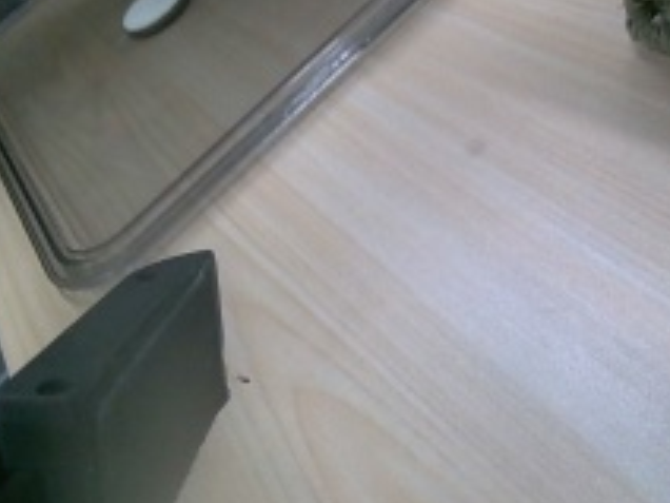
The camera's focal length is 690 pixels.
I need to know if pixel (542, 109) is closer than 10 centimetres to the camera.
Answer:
no
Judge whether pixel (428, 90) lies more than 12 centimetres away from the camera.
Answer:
yes
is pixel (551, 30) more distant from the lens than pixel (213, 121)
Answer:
no
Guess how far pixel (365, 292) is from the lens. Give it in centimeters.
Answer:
18.1 centimetres
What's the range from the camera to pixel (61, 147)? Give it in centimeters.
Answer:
31.5 centimetres
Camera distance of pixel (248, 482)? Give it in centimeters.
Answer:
16.8 centimetres
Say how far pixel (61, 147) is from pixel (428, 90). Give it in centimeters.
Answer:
17.8 centimetres
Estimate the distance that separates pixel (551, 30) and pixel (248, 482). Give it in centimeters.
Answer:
15.3 centimetres
